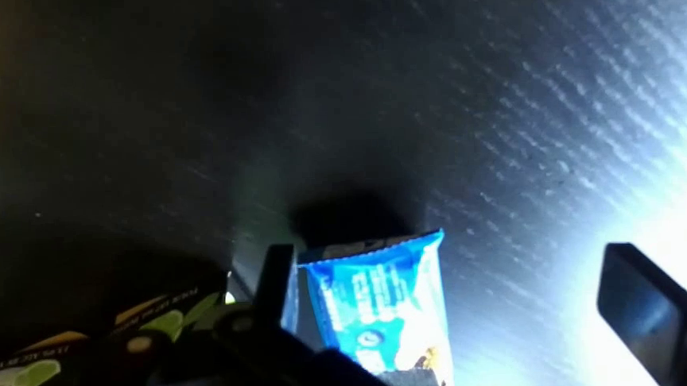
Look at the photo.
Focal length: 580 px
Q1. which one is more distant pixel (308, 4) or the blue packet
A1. The blue packet.

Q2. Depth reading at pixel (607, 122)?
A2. 17.4 centimetres.

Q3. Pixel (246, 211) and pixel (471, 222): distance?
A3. 7.3 centimetres.

